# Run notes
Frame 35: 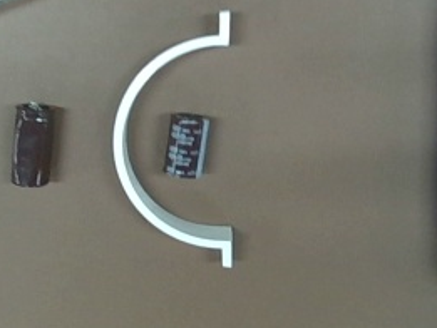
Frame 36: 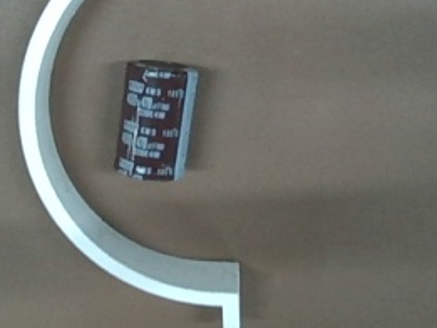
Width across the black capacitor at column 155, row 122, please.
2.9 centimetres
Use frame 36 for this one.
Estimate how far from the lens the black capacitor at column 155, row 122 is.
26.1 centimetres
